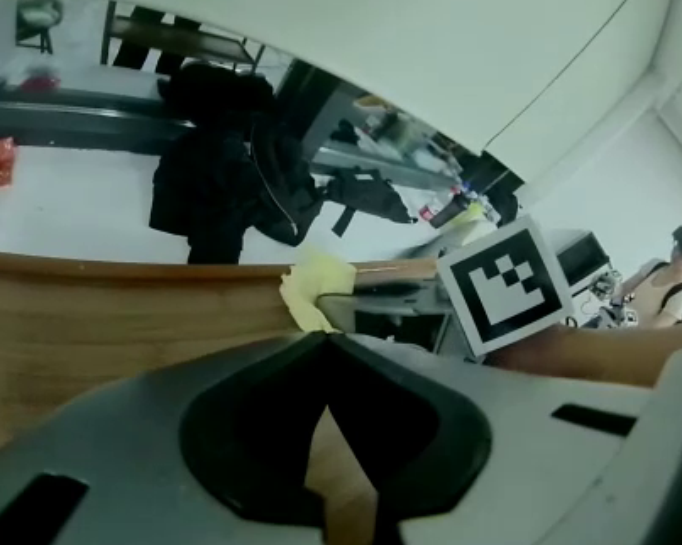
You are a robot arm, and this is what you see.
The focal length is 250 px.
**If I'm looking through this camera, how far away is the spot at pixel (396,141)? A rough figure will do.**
Approximately 55 inches.

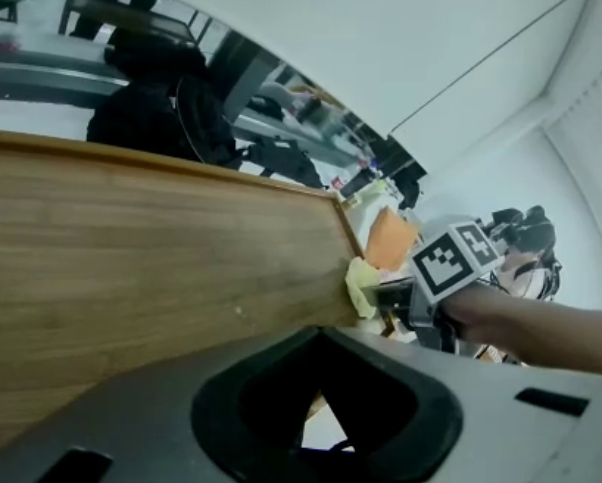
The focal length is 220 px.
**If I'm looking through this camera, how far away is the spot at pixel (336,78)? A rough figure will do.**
Approximately 24 inches.

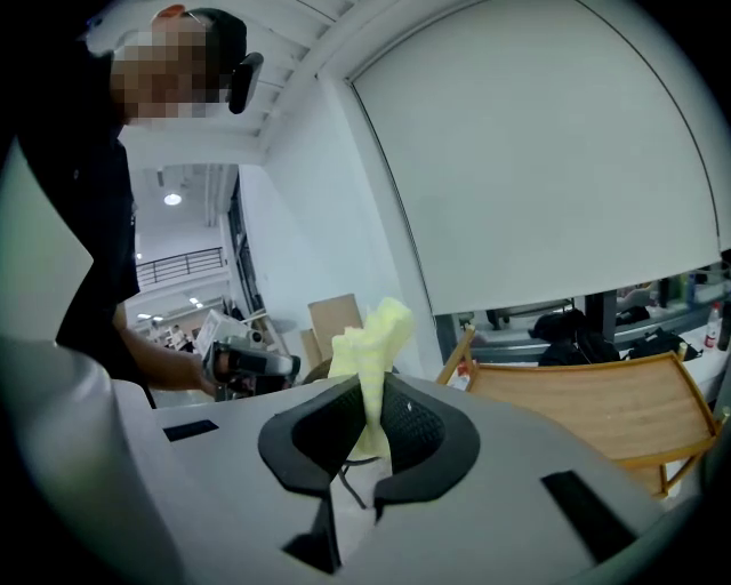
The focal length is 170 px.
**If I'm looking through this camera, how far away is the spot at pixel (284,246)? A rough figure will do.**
Approximately 60 inches.

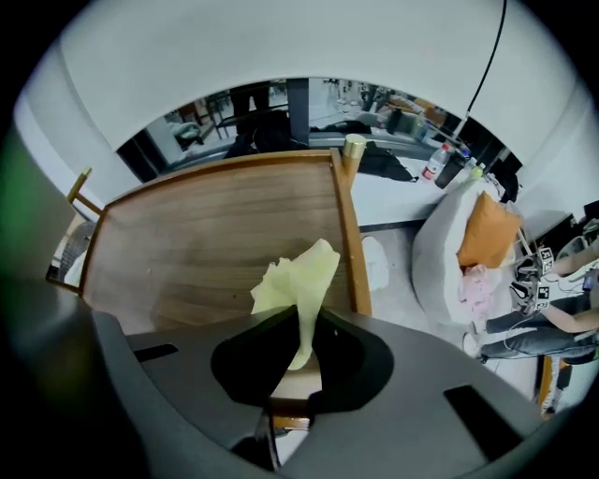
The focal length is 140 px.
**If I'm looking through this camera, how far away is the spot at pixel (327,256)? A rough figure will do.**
Approximately 5 inches.

